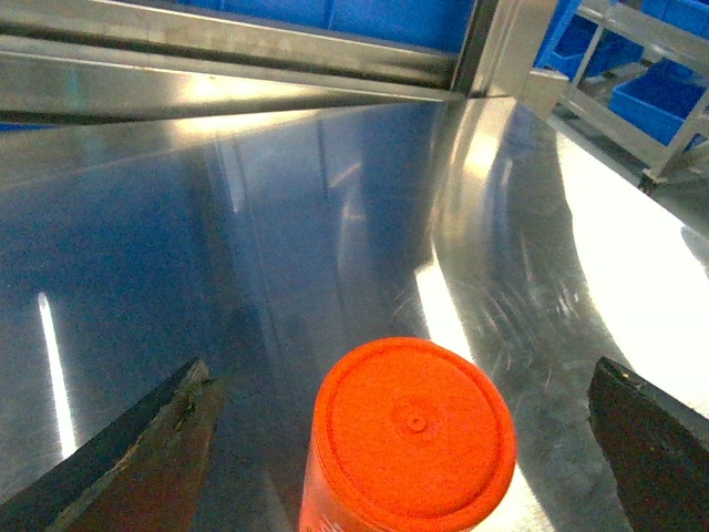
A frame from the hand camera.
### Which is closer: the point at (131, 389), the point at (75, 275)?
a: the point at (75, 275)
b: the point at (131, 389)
b

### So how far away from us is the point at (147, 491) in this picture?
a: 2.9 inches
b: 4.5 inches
a

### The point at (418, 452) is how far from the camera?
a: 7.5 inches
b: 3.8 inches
b

